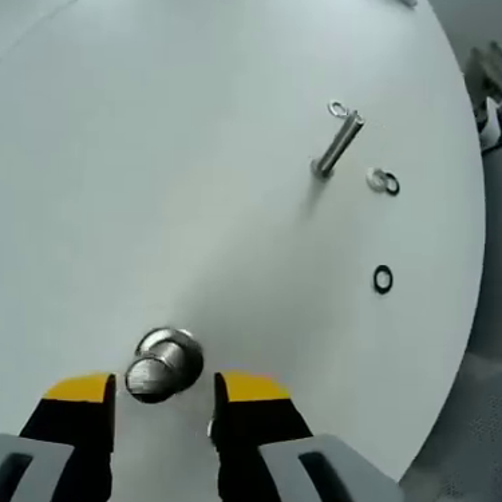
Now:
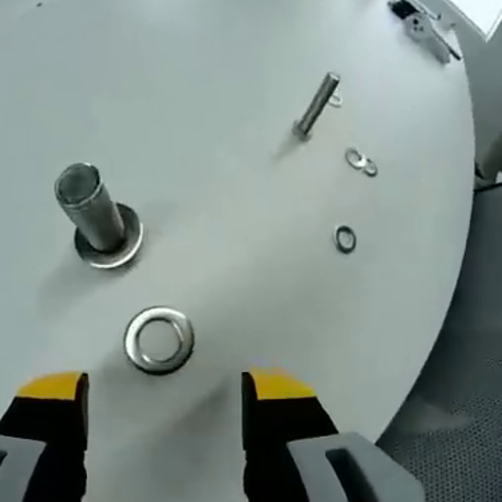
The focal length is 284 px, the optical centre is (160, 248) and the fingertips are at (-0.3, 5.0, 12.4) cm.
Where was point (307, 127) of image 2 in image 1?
[328, 167]
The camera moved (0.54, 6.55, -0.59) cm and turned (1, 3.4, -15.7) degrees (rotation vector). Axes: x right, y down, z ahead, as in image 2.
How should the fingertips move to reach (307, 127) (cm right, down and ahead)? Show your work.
Same point in image 1: (328, 167)
Lens distortion: too large to triangulate
Depth ≈ 17.0 cm
Right of the camera ≈ 10.5 cm
Down from the camera ≈ -8.6 cm
From the fingertips = (right, down, depth) - fingertips = (10.5, -8.6, 17.0) - (-0.3, 5.0, 12.4) = (10.8, -13.6, 4.6) cm
Between the fingers? no
